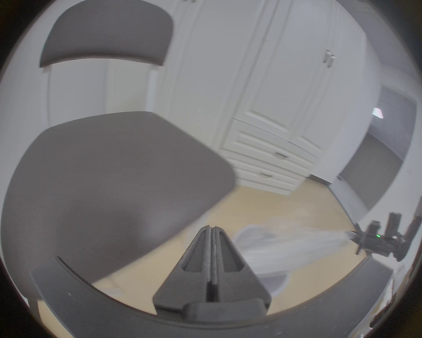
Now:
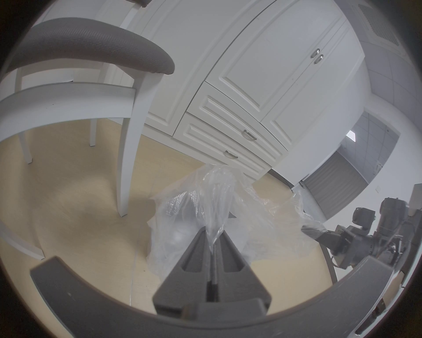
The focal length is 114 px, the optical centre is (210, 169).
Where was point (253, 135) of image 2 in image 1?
[284, 154]
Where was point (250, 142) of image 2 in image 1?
[282, 161]
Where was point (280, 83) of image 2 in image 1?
[300, 100]
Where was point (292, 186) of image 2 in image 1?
[329, 184]
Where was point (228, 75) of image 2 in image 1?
[252, 108]
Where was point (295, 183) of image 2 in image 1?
[332, 180]
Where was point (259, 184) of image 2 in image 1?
[297, 192]
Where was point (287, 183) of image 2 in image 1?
[324, 182]
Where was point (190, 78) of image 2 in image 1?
[219, 118]
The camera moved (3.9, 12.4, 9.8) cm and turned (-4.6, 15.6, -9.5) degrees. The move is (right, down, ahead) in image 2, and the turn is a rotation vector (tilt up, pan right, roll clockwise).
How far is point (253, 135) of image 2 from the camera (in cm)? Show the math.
Same point in image 1: (284, 154)
Lens distortion: too large to triangulate
Depth ≈ 67.8 cm
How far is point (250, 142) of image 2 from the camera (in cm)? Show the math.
Same point in image 1: (282, 161)
Lens distortion: too large to triangulate
Depth ≈ 71.3 cm
